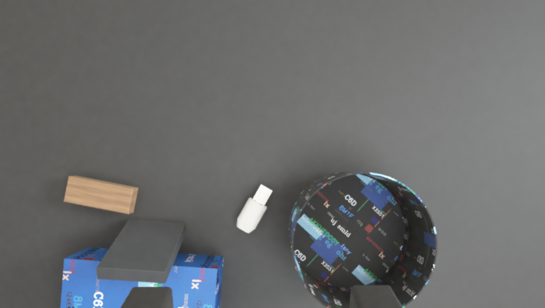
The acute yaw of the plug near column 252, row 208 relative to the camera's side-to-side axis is 60°.
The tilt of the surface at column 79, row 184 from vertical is 90°.
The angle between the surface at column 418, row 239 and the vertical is 1°.
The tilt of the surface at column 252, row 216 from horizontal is 2°.
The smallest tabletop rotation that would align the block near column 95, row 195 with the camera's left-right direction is 11°.
